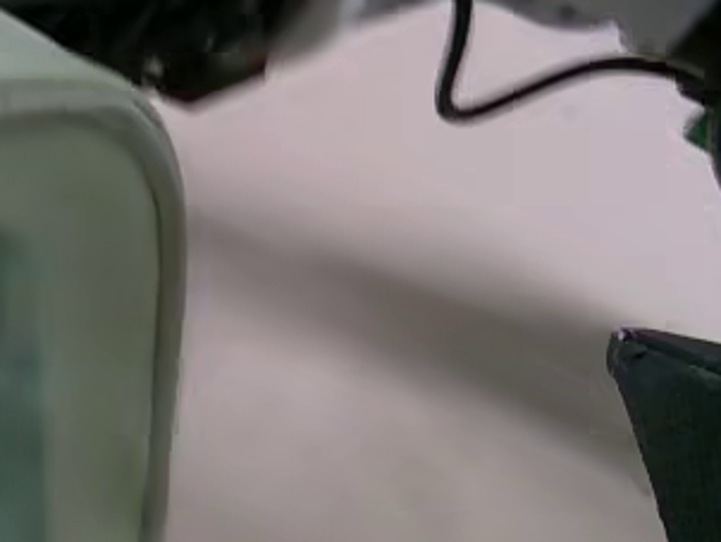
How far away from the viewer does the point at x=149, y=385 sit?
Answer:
160mm
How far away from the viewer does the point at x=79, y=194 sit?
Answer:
129mm
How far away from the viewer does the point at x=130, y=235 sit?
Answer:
140mm
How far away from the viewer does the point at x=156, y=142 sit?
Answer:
133mm
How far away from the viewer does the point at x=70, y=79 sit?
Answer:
117mm
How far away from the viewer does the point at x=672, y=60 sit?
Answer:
282mm
